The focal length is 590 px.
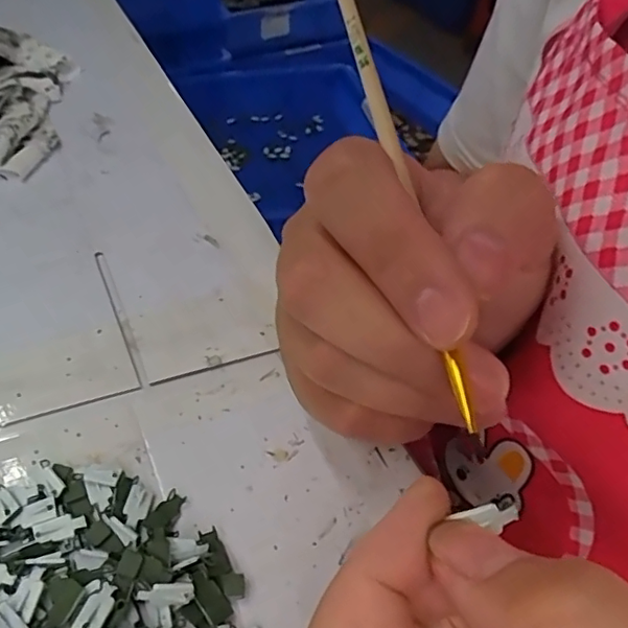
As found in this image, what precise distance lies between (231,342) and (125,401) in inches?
1.77

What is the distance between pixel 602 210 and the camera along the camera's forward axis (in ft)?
0.53

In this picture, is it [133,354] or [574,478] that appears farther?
[133,354]

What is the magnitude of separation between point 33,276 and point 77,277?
0.060 feet

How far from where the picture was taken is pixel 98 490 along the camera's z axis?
0.17 metres

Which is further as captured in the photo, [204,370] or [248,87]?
[248,87]

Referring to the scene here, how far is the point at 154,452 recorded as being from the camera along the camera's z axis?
0.607ft

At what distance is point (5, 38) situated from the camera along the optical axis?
368 millimetres

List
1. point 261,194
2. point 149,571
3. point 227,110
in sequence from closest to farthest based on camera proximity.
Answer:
point 149,571, point 261,194, point 227,110

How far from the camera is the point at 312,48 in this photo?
1292 millimetres

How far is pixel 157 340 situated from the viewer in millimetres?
219

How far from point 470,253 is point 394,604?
0.252 feet

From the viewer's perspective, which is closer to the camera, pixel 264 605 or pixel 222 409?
pixel 264 605

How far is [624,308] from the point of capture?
15.2cm

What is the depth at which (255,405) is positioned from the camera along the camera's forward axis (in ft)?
0.67

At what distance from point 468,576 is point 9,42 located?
0.41m

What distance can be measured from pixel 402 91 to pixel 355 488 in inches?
42.70

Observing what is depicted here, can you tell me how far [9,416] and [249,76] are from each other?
36.27 inches

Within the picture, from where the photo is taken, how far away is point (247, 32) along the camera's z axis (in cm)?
114.1

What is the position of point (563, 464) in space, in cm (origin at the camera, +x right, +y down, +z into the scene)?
(7.3, 4.5, 18.1)

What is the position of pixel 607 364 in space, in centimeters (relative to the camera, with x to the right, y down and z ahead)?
(7.3, 1.3, 15.7)

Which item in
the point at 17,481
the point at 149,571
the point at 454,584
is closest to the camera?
the point at 454,584

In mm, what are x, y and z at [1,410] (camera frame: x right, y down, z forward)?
(-105, 32, 188)
